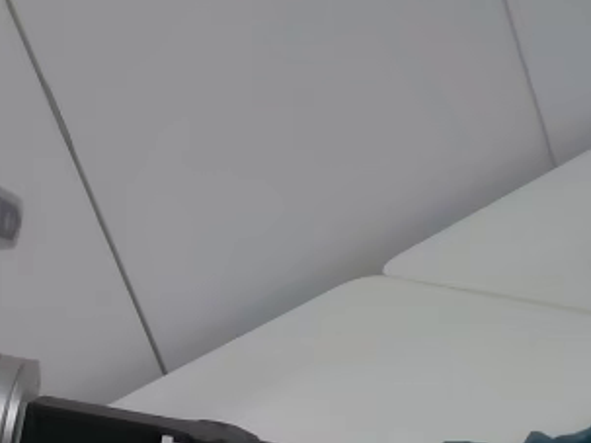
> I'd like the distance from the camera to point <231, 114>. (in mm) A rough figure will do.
907
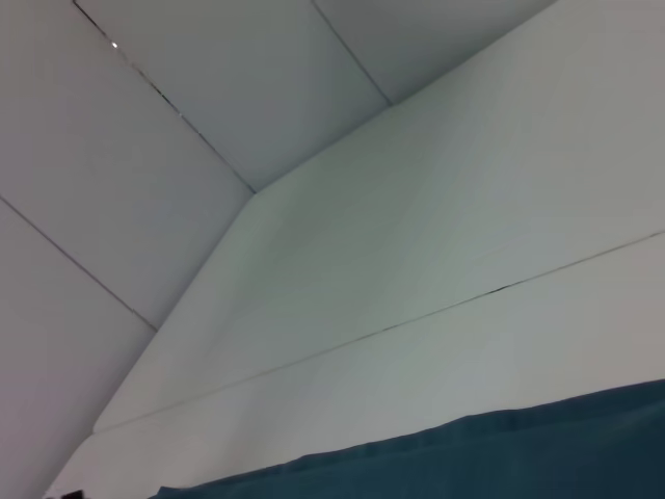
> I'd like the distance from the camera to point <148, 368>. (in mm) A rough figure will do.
957
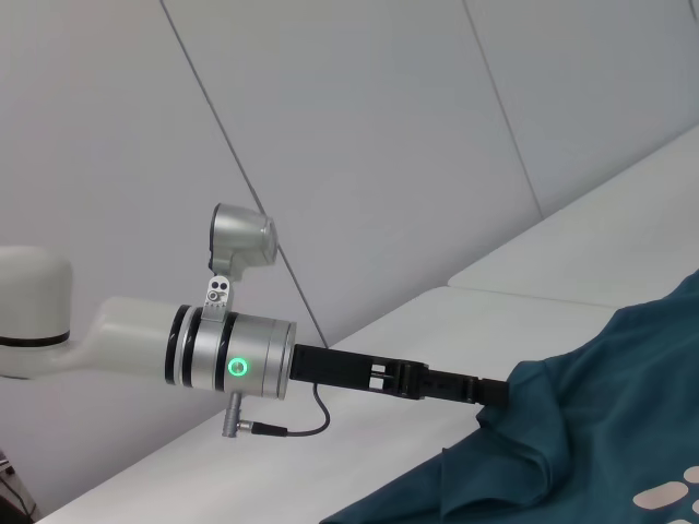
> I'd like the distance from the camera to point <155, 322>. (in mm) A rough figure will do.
449
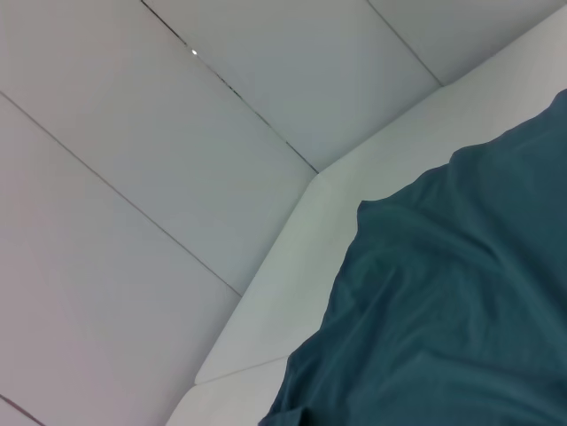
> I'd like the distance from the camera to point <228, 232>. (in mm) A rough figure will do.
1110
